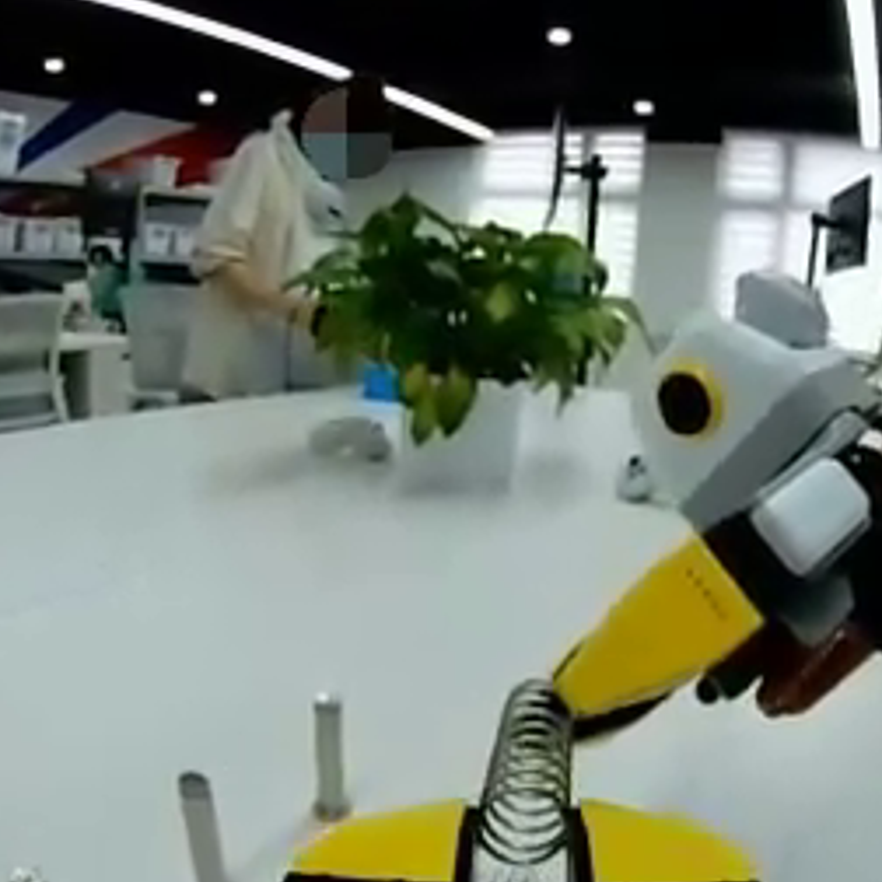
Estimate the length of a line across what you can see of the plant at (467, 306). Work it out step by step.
Actual size ≈ 22.5 cm
Endpoints: (397, 371), (549, 231)
Size in pixels = sqrt((549 - 397)^2 + (371 - 231)^2) = 207 px
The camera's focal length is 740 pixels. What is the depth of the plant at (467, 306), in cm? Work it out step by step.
Depth = focal length * actual size / size in pixels = 740 * 22.5 / 207 = 80.4 cm
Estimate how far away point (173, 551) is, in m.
0.559
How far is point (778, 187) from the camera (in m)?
5.162
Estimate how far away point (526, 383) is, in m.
0.848
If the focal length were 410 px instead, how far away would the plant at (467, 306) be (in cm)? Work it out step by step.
Depth = focal length * actual size / size in pixels = 410 * 22.5 / 207 = 44.6 cm
